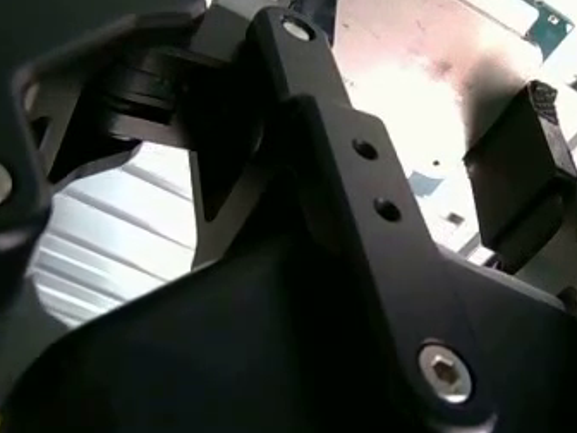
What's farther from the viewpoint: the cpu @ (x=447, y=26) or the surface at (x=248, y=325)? The cpu @ (x=447, y=26) is more distant.
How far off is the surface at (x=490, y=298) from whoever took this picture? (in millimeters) Close to 92 millimeters.
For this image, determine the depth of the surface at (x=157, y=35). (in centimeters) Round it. The depth is 10 centimeters.
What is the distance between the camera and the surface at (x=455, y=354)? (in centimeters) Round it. Approximately 7 centimeters.
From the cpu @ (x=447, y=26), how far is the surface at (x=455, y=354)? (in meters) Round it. That's roughly 0.09 meters.
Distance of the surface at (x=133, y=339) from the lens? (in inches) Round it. Around 3 inches.
